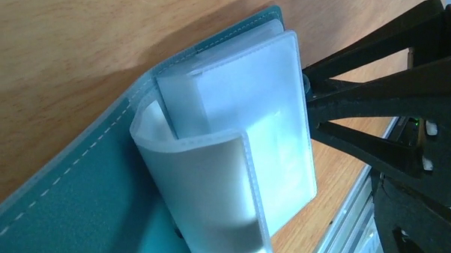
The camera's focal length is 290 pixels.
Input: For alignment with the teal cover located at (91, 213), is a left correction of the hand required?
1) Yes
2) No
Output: 1
